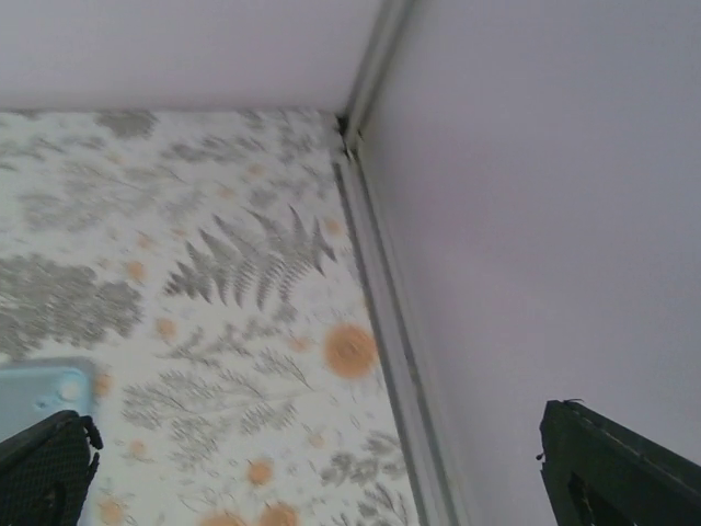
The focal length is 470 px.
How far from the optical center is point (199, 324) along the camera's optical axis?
0.375m

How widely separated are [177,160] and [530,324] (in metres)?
0.340

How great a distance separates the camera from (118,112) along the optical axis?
44.9cm

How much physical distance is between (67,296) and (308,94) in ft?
1.011

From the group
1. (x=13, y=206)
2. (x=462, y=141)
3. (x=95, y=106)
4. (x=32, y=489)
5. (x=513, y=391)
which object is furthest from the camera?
(x=95, y=106)

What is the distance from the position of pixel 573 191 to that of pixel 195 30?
1.086 ft

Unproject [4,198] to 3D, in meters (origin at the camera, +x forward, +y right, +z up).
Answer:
(0.378, -0.297, 0.055)

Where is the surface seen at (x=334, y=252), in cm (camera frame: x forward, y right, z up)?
(44.0, -1.6, 1.0)

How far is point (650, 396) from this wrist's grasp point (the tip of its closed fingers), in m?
0.199

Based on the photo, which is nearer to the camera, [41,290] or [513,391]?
[513,391]

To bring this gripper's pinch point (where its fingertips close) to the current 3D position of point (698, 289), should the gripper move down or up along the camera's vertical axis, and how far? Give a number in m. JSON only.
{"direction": "up", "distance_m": 0.024}

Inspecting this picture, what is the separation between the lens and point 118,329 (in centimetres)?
35.5

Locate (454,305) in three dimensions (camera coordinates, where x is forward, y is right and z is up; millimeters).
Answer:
(371, 79, -33)

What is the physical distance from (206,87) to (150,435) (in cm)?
32.6

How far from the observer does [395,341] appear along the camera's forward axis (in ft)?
1.359

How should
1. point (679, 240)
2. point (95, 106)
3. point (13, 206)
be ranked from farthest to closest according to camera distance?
point (95, 106) > point (13, 206) > point (679, 240)

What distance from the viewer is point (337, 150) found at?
0.502 m

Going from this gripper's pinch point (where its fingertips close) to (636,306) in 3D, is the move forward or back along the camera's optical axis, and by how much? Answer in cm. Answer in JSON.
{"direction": "forward", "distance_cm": 13.6}

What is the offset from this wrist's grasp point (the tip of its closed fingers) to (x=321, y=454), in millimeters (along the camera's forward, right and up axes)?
(260, -16, -111)

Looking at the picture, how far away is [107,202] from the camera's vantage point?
402 mm

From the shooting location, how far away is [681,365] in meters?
0.214

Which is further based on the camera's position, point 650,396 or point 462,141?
point 462,141

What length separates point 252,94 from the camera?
48.0cm

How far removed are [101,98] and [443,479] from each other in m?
0.460

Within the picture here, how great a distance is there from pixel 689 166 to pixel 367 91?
12.82 inches

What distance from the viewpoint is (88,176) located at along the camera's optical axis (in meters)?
0.408

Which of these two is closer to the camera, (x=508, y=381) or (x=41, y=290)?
(x=508, y=381)
